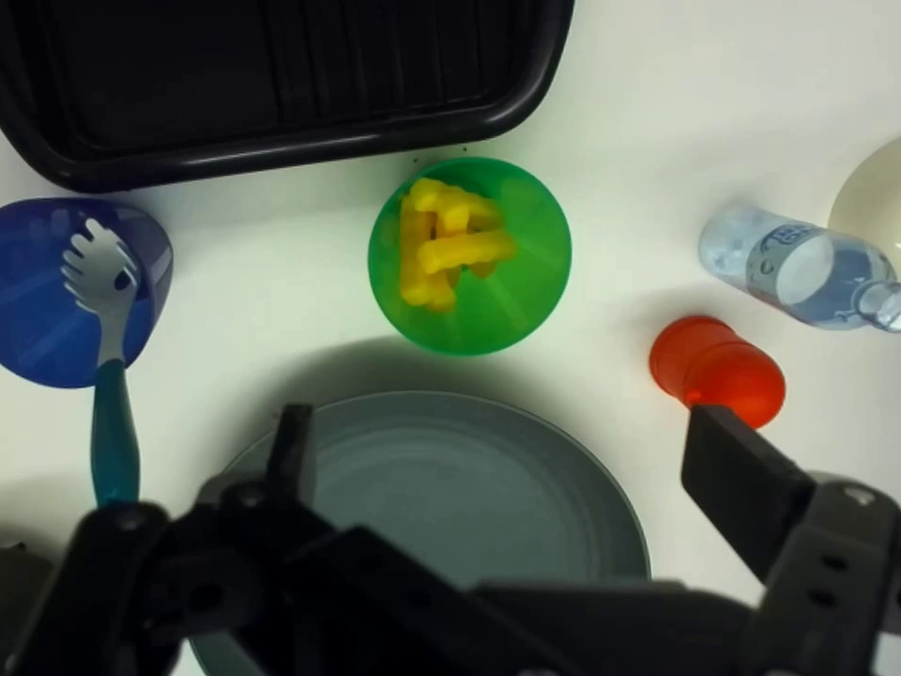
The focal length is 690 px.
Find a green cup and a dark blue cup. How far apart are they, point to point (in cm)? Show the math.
Green cup: at (511, 314), depth: about 29.0 cm
Dark blue cup: at (19, 291), depth: about 30.6 cm
Offset across the image: about 21.6 cm
Depth offset = 30.6 - 29.0 = 1.6 cm
Total distance = sqrt(offset across the image^2 + depth offset^2) = sqrt(21.6^2 + 1.6^2) = 21.7 cm
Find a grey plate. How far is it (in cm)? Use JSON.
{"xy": [446, 489], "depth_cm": 38.5}
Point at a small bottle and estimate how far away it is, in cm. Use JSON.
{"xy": [802, 268], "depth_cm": 26.3}
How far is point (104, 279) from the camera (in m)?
0.333
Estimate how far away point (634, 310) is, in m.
0.350
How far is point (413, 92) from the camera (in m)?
0.315
